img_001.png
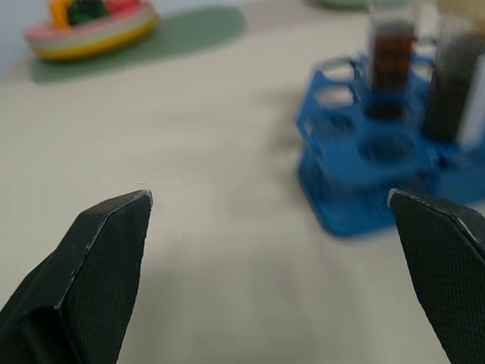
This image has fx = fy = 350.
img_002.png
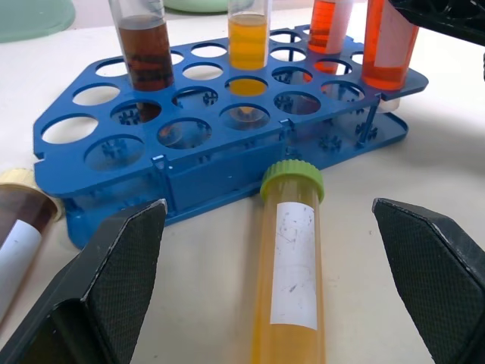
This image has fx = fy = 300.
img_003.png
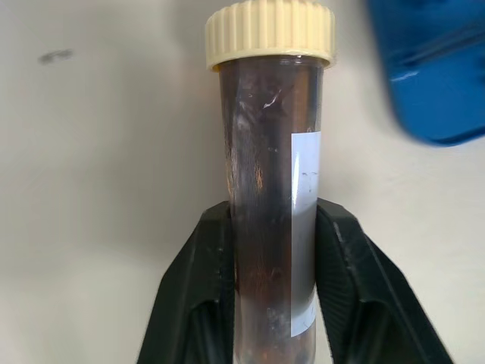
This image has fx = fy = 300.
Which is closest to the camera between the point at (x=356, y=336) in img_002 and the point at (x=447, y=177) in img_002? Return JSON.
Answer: {"result": "point at (x=356, y=336) in img_002"}
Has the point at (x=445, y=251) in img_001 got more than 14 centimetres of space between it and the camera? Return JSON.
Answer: {"result": false}
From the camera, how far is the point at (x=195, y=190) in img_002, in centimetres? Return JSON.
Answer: {"result_cm": 16.5}
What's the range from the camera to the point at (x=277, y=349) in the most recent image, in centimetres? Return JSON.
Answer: {"result_cm": 8.7}
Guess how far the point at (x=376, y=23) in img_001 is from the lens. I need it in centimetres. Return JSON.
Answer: {"result_cm": 19.5}
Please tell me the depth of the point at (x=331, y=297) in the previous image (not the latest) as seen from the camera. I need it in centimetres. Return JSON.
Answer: {"result_cm": 13.6}
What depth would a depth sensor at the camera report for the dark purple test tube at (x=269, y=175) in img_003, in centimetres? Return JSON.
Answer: {"result_cm": 7.3}
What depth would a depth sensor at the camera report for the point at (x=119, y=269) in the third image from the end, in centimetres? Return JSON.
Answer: {"result_cm": 7.8}
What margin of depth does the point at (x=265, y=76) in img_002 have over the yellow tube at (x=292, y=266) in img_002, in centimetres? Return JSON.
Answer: {"result_cm": 8.6}
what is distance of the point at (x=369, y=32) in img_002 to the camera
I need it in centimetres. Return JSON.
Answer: {"result_cm": 17.9}
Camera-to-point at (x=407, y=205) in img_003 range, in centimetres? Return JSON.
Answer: {"result_cm": 10.4}
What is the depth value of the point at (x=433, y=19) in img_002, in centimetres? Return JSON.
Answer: {"result_cm": 15.0}
